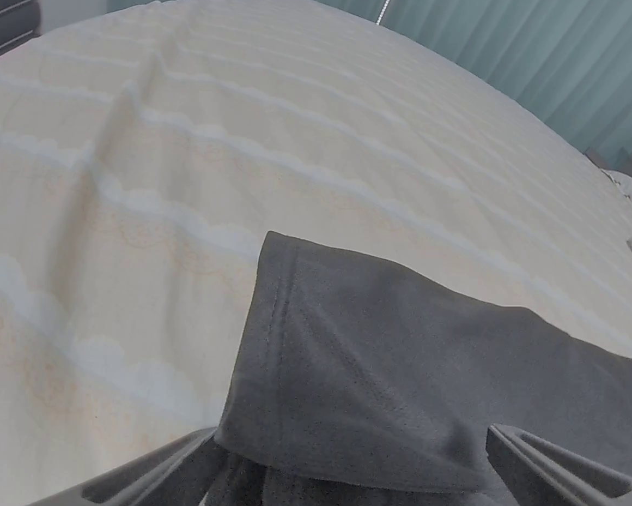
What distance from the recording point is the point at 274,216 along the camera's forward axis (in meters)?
0.155

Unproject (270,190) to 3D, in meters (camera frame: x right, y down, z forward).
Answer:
(-0.027, -0.037, 0.167)

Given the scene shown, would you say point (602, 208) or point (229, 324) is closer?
point (229, 324)

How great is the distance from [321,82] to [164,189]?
22.9 cm

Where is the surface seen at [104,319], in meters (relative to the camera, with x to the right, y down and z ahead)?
(-0.084, 0.023, 0.096)

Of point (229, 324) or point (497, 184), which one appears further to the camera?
point (497, 184)

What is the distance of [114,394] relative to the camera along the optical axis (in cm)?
8.1

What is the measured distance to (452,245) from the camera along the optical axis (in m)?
0.183

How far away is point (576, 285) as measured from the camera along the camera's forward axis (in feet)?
0.696

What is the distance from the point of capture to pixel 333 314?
11.3 cm

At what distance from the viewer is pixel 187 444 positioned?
0.231 ft

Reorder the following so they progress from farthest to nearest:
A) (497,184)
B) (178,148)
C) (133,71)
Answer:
(497,184)
(133,71)
(178,148)

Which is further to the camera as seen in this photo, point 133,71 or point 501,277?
point 133,71

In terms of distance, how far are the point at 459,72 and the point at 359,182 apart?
34.40 inches

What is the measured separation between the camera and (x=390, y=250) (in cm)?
16.3

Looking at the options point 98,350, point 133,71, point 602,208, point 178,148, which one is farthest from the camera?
point 602,208

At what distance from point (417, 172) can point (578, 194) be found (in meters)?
0.492

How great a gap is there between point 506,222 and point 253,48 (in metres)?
0.360

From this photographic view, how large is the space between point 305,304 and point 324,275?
1.7 cm

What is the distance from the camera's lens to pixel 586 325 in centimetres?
18.1

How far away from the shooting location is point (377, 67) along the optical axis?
1.372 feet

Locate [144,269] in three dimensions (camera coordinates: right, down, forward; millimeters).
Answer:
(-75, 5, 115)

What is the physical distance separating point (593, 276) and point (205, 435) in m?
0.405
